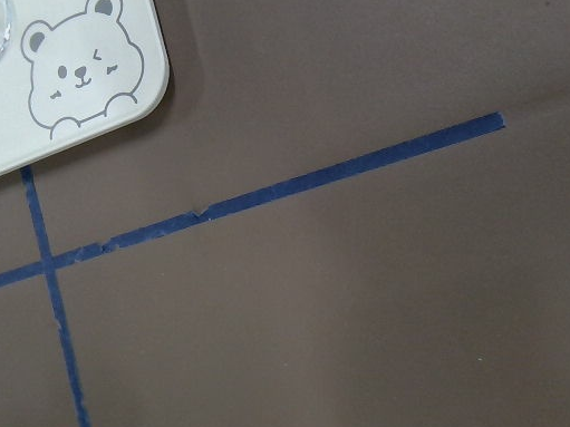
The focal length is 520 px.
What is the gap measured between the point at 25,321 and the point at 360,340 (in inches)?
10.11

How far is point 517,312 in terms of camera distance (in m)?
0.283

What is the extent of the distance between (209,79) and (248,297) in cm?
14.6

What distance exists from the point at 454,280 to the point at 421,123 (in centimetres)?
9.2

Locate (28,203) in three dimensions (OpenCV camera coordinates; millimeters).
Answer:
(-195, -8, 390)

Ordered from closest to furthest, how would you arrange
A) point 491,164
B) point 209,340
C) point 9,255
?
1. point 491,164
2. point 209,340
3. point 9,255

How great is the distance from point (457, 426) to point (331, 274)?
0.362 ft

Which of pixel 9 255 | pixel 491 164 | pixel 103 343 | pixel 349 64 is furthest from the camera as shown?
pixel 9 255

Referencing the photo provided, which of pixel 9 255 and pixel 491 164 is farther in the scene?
pixel 9 255

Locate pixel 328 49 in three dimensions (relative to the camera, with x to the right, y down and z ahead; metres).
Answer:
(0.027, -0.101, 0.315)

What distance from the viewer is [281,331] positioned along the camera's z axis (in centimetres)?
32.6

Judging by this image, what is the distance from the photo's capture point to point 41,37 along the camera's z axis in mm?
384

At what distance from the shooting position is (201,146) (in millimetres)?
343

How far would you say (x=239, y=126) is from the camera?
0.335m

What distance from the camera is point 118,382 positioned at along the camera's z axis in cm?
36.5

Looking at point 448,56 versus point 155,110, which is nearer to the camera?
point 448,56

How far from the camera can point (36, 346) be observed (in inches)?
15.31

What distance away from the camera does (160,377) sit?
35.5cm

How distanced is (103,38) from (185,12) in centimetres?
6.6

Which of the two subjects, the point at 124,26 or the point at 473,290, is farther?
the point at 124,26

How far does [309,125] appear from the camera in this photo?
0.320 metres

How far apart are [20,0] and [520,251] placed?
15.46 inches

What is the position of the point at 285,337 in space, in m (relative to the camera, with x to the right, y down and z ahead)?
(0.000, 0.078, 0.326)
